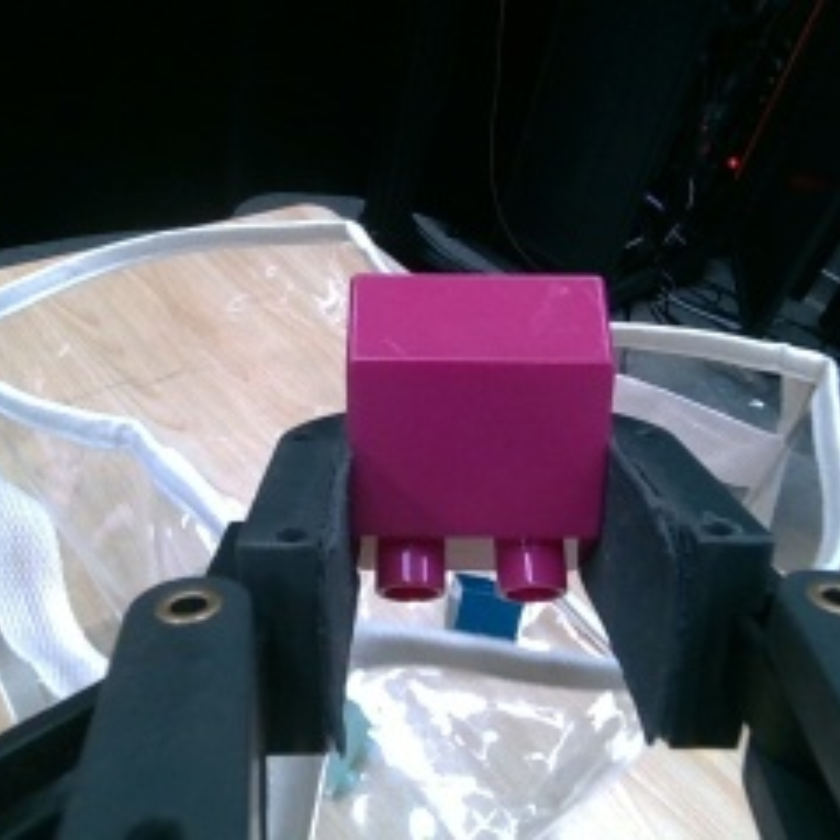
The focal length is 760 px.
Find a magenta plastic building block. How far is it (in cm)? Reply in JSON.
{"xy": [477, 348], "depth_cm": 9.3}
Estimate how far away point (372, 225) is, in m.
1.717
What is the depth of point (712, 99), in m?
1.737
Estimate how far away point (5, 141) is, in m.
1.290
